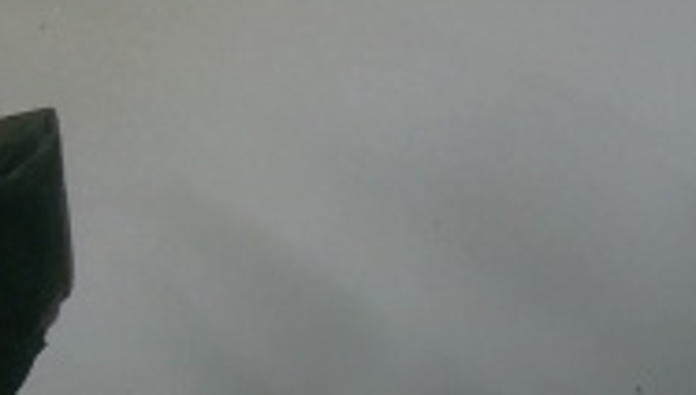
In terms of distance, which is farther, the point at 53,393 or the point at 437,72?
the point at 437,72

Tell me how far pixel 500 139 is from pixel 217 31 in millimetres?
80

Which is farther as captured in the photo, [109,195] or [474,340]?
[109,195]

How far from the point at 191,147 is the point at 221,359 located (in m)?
0.05

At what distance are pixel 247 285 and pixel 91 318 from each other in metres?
0.03

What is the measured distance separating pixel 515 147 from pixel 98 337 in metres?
0.09

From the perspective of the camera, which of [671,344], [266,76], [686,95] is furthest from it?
[266,76]

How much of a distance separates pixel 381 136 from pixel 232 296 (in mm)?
46

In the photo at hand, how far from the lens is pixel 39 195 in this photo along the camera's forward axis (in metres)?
0.08

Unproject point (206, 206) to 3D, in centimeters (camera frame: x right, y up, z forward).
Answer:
(-3.0, -0.2, 17.3)

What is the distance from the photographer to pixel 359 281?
0.513 ft

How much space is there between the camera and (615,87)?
0.555 feet

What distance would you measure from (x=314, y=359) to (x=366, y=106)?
59mm

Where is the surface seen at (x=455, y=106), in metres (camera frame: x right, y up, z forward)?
(0.024, 0.020, 0.175)

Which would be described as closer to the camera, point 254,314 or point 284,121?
point 254,314

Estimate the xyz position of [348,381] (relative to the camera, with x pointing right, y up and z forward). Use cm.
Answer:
(0.0, -3.2, 14.6)

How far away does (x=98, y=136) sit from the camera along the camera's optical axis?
0.19 m

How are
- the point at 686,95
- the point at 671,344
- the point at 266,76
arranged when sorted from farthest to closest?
the point at 266,76 → the point at 686,95 → the point at 671,344

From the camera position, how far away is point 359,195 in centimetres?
16.7

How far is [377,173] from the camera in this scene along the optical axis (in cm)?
16.9

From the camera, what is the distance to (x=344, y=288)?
156 mm

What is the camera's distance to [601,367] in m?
0.14

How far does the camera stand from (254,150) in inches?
7.06
